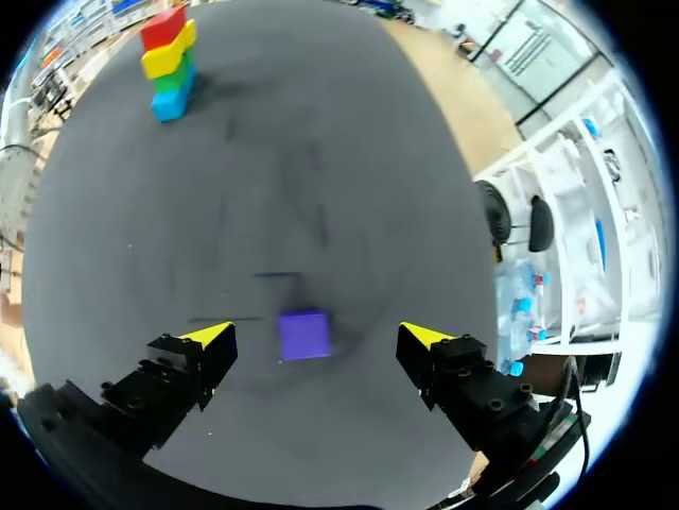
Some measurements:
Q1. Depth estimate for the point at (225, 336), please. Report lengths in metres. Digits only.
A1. 0.088

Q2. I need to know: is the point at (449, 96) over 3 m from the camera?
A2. Nope

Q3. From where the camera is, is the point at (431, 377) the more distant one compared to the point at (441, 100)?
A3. Nope

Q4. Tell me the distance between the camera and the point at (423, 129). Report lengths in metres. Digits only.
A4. 0.248

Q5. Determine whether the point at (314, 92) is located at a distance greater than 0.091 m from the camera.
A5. Yep

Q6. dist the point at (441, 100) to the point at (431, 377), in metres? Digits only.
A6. 2.090

